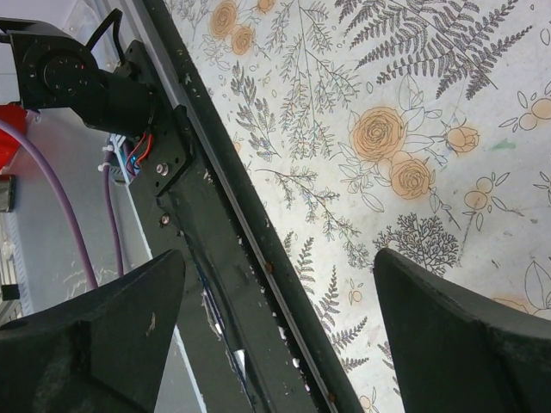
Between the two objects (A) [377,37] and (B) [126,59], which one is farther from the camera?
(B) [126,59]

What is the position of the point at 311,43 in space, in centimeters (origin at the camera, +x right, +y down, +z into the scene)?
(2.9, -13.4, 30.5)

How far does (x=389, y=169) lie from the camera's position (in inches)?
10.13

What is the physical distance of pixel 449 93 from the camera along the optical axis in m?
0.236

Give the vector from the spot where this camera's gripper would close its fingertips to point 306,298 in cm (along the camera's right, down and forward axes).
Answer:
(2.4, 5.3, 14.5)

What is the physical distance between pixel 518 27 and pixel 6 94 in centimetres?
37.8

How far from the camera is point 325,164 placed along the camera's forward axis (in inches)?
11.39

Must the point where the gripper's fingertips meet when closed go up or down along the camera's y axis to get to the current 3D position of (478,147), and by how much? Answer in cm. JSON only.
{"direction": "up", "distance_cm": 5.6}

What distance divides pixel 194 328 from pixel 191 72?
26.8cm

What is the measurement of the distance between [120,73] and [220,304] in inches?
12.59

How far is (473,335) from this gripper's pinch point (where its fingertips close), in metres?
0.086

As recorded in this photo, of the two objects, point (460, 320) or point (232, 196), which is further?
point (232, 196)

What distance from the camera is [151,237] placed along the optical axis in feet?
1.364

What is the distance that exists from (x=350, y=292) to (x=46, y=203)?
0.560 meters

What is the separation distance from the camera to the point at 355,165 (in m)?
0.273

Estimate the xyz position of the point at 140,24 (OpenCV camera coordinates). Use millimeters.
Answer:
(-169, -228, 468)

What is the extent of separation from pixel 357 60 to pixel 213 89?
159 millimetres

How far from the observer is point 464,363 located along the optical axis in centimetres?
7.6

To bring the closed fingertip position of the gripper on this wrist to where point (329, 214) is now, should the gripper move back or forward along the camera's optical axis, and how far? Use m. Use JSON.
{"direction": "forward", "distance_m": 0.135}

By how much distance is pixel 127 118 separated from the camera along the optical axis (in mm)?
396

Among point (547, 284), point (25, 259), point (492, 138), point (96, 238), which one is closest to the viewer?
point (547, 284)

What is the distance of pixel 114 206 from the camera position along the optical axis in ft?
1.561

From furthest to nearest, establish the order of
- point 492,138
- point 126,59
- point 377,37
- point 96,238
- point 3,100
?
point 96,238
point 126,59
point 3,100
point 377,37
point 492,138

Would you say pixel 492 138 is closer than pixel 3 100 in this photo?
Yes

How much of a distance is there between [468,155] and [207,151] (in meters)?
0.249

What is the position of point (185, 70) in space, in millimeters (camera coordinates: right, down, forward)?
(-99, -151, 413)

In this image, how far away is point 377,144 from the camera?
26.4cm
